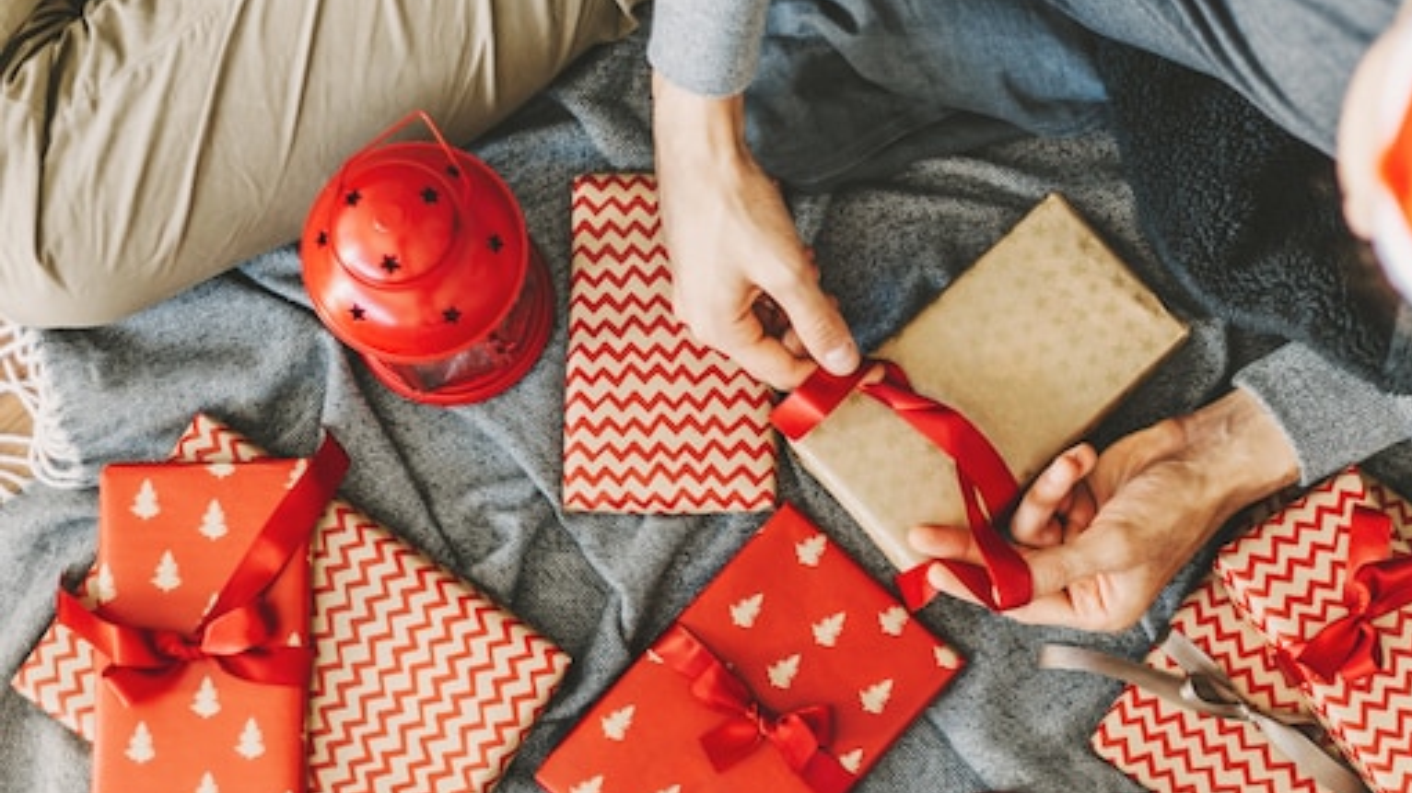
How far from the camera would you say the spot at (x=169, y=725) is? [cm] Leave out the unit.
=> 113.9
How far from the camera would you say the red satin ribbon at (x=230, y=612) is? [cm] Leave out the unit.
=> 113.2
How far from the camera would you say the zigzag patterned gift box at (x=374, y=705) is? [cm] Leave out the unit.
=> 115.5
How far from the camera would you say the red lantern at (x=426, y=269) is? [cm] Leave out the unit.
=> 108.6
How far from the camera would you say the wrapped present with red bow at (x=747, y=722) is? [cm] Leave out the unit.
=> 115.5
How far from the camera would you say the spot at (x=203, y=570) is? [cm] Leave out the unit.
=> 115.3
